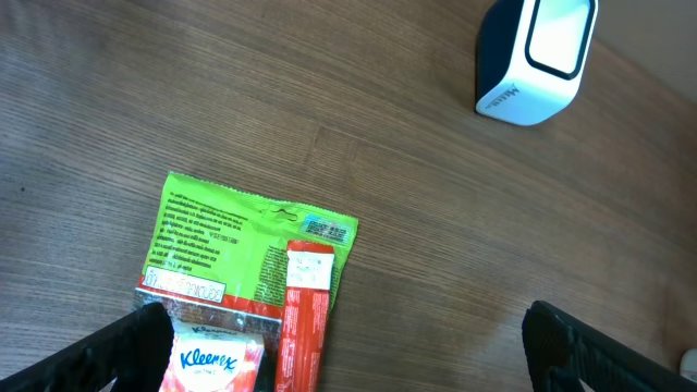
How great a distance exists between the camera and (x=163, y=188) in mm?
229

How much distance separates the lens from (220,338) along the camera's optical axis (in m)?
0.194

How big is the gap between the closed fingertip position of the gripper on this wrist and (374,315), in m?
0.203

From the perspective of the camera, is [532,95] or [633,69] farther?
[633,69]

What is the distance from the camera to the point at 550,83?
32.9 centimetres

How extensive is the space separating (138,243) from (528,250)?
351 millimetres

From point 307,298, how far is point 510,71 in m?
0.264

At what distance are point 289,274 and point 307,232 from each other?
0.040 metres

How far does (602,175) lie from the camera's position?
0.431 m

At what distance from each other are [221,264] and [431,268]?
180mm

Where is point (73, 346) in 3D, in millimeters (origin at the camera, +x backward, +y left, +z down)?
(-69, 55, 30)

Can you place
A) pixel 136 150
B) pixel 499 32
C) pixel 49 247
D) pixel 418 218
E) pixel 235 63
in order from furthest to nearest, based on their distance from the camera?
1. pixel 499 32
2. pixel 418 218
3. pixel 235 63
4. pixel 136 150
5. pixel 49 247

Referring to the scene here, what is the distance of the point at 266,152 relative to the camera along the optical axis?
277 mm

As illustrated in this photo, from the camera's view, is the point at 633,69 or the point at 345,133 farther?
the point at 633,69

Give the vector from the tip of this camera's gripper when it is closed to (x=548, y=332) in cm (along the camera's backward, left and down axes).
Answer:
(1.1, -4.9, -0.1)

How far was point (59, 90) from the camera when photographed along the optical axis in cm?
23.2

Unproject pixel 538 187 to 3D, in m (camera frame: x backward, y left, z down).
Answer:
(-0.385, -0.207, -0.010)

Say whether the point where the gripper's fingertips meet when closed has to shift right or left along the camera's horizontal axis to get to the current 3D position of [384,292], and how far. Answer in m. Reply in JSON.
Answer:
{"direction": "right", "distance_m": 0.031}

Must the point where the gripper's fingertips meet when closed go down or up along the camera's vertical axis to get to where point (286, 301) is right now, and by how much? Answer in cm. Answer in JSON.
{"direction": "down", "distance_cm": 3.5}

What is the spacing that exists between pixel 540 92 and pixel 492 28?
0.082 m

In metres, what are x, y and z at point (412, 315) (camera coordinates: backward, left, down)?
(-0.300, -0.053, 0.101)

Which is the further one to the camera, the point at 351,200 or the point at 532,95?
the point at 532,95

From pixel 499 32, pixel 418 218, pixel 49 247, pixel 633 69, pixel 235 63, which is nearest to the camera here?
pixel 49 247

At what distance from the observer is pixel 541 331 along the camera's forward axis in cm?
8.7

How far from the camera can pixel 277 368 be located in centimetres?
22.2

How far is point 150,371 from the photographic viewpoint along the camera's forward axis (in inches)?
3.39

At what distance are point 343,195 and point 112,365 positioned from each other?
231 mm
